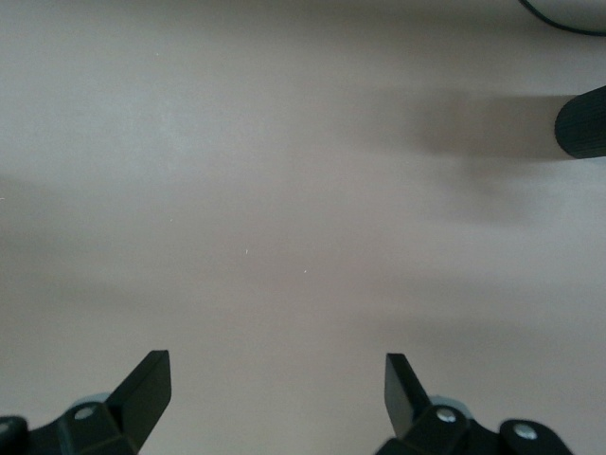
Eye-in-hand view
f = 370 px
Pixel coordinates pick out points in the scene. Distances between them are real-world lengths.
spatial distance the spot at pixel x=60, y=354 to the spot at pixel x=370, y=352 - 52.4 cm
the spot at pixel x=215, y=137 depth (from camera) - 56.4 cm
the spot at pixel x=418, y=277 depth value - 58.2 cm
the spot at pixel x=220, y=42 camera distance - 54.7 cm
depth to the spot at pixel x=370, y=352 - 59.9 cm
the spot at pixel x=220, y=42 distance from the spot at pixel x=462, y=93 - 37.2 cm
